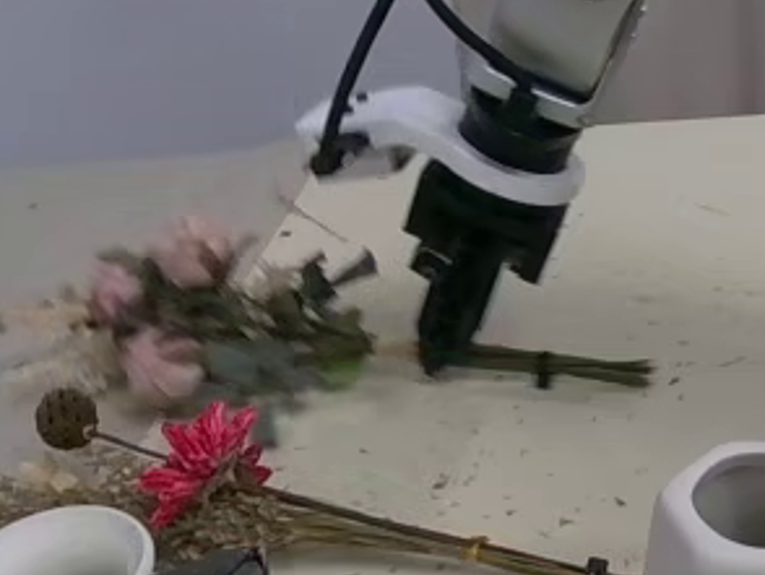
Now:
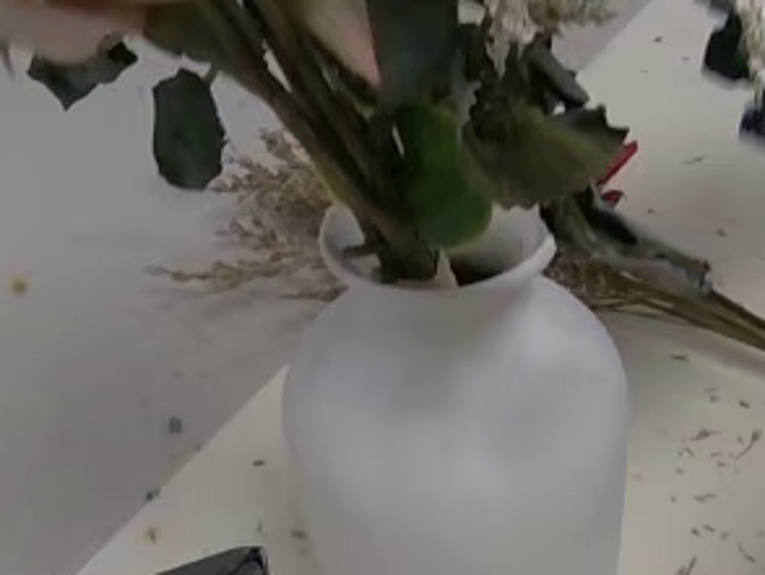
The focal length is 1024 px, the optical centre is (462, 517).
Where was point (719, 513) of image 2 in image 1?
out of view
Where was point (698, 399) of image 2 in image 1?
out of view
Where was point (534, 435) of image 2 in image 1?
out of view
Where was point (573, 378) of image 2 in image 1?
out of view
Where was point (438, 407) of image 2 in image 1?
out of view
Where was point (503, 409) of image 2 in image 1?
out of view
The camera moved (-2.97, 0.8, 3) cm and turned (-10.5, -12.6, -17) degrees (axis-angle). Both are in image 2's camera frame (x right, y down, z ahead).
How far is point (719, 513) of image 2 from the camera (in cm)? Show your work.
Match in image 1: out of view, so can't triangulate
Estimated depth ≈ 31.5 cm
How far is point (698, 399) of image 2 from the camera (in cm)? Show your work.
Match in image 1: out of view, so can't triangulate
Estimated depth ≈ 35.0 cm
